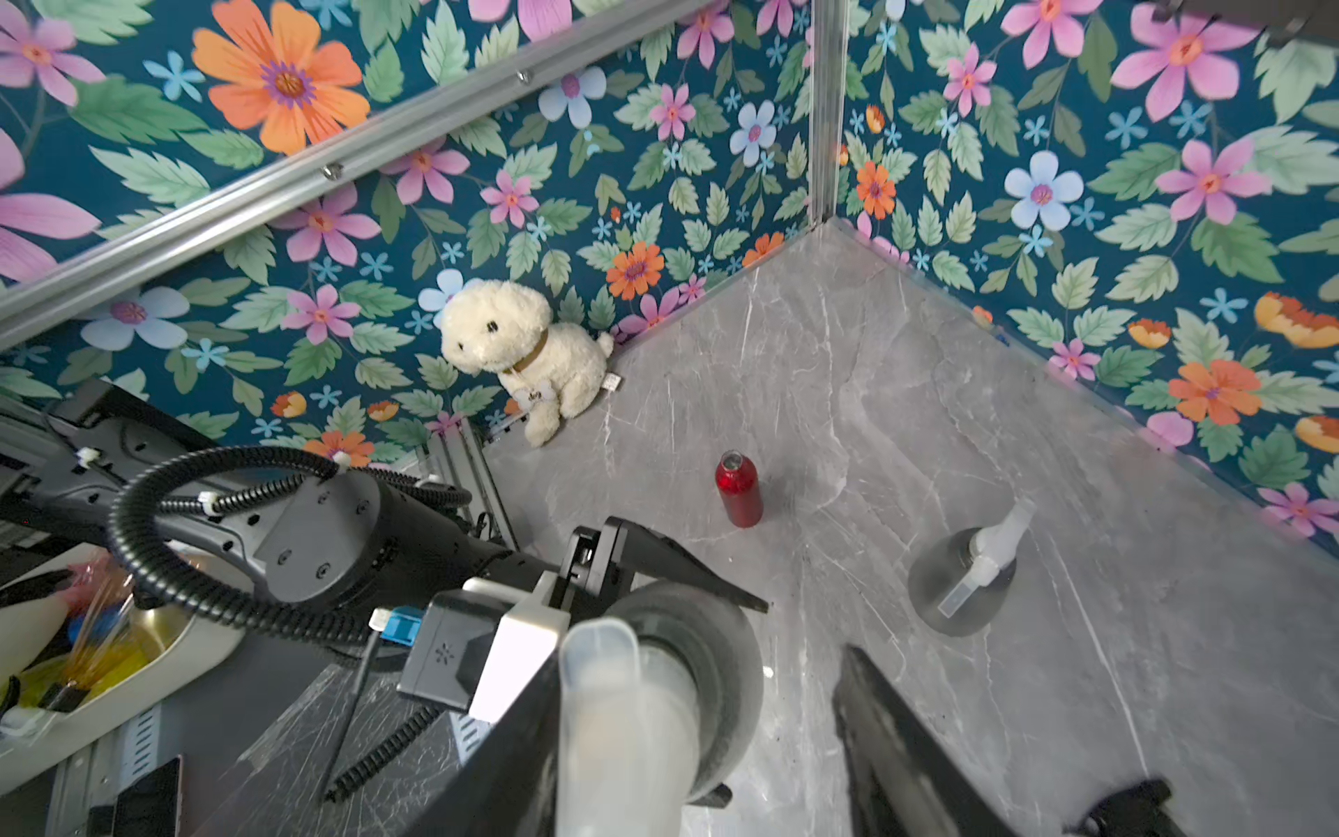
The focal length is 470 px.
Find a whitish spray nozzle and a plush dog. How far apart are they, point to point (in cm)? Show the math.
Whitish spray nozzle: at (997, 538), depth: about 36.2 cm
Plush dog: at (499, 335), depth: about 61.0 cm
Gap in the image plane: about 51.7 cm
Depth gap = 61.0 - 36.2 = 24.8 cm
Distance = sqrt(gap in the image plane^2 + depth gap^2) = sqrt(51.7^2 + 24.8^2) = 57.3 cm
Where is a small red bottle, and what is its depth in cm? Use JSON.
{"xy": [736, 475], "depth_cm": 50.8}
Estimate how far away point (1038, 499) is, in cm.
54.7
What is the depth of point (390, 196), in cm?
52.5
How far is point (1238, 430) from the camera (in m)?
0.493
